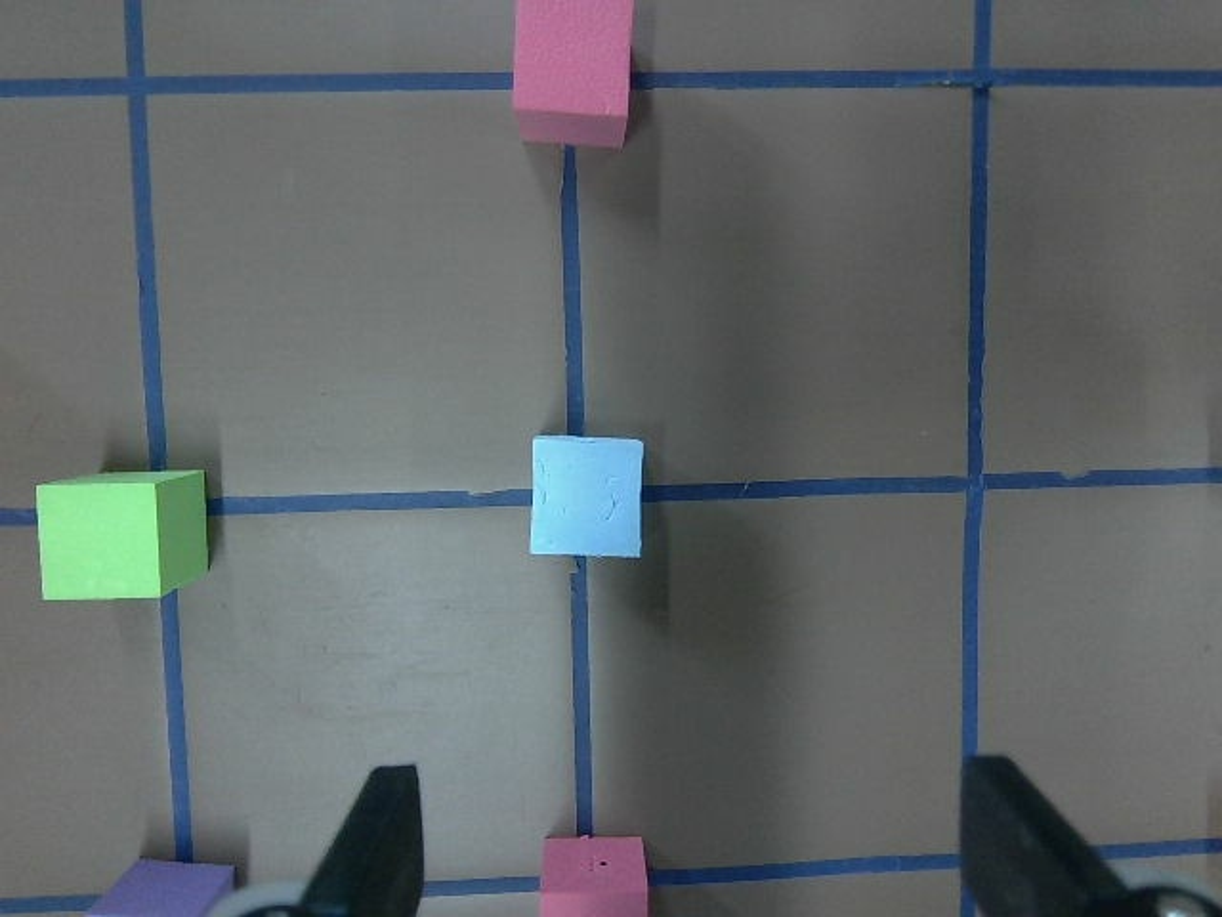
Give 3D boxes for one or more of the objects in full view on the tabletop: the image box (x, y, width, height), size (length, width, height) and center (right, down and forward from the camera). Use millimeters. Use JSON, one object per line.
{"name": "green cube", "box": [36, 470, 172, 130], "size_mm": [65, 63, 61], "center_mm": [-261, 38, 484]}

